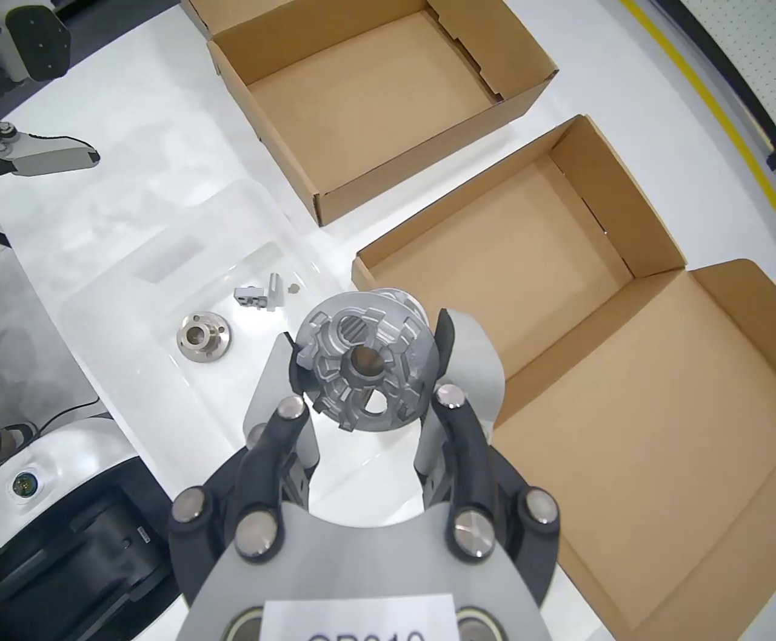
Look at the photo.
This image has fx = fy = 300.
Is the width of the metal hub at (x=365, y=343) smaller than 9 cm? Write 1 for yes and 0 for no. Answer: 1
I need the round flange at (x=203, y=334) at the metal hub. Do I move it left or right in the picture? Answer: Right.
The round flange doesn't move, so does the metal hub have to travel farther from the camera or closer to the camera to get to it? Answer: Farther.
